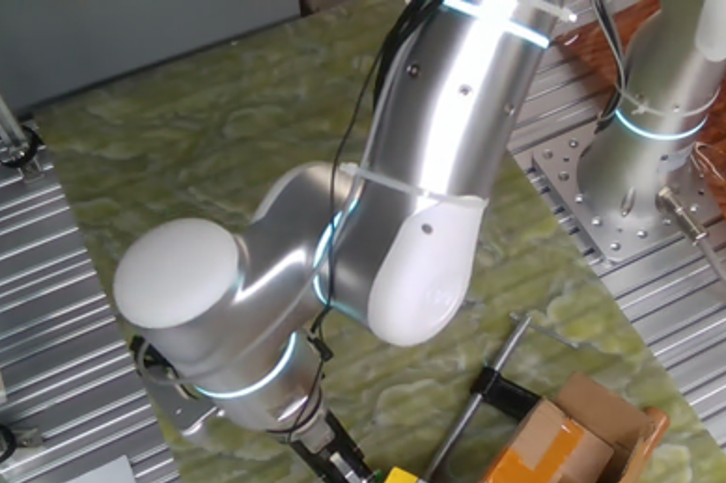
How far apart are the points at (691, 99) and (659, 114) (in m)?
0.042
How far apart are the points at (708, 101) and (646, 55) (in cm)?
10.6
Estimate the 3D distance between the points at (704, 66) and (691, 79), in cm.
2.2
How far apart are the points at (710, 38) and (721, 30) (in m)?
0.015
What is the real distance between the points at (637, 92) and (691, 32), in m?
0.119
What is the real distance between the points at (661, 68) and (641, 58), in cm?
3.1
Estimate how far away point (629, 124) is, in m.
1.086
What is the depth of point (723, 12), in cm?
88.5
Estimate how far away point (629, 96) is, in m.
1.056
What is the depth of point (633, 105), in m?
1.059
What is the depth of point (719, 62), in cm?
98.1
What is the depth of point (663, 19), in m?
0.951
